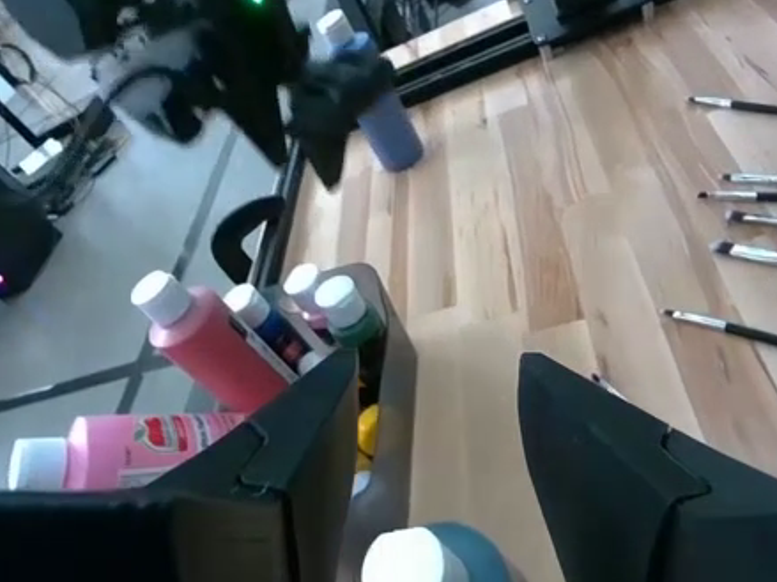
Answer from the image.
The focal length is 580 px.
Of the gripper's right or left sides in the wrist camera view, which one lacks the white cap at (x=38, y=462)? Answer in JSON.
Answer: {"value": "right"}
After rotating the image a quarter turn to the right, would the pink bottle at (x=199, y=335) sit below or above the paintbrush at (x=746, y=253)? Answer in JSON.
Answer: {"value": "above"}
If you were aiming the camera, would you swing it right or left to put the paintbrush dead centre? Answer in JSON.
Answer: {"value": "right"}
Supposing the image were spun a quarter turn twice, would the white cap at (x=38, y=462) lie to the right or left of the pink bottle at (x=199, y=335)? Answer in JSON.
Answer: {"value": "right"}
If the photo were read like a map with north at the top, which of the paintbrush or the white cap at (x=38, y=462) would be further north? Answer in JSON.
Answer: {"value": "the paintbrush"}
